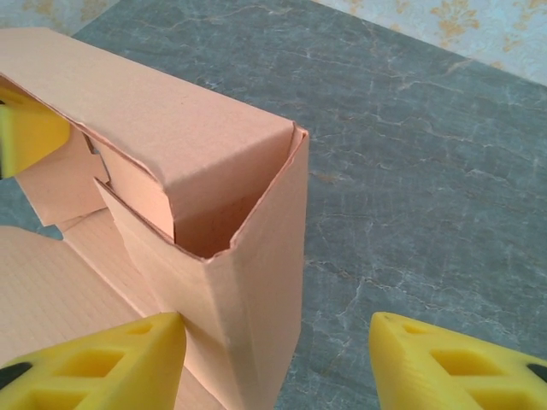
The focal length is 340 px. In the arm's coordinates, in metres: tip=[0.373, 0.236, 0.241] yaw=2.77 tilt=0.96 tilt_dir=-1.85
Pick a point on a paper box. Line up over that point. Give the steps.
Paper box: at (214, 171)
Spot straight below the gripper: (311, 365)
Offset right in the image: about -0.008 m
Offset up in the image: about 0.026 m
Image right, in the arm's axes = (cos(yaw), sin(yaw)) = (cos(2.77), sin(2.77)) = (-0.932, 0.363)
Image up, in the arm's axes = (-sin(yaw), cos(yaw)) = (-0.363, -0.932)
Move = offset right * image right + offset up * image up = -0.008 * (-0.932, 0.363) + 0.026 * (-0.363, -0.932) = (-0.002, -0.027) m
Goal = tip + move = (0.373, 0.236) + (-0.002, -0.027) = (0.371, 0.209) m
Length of the move = sqrt((-0.002)^2 + (-0.027)^2) = 0.027 m
Already lined up (within 0.02 m)? 0.027 >= 0.02, so no
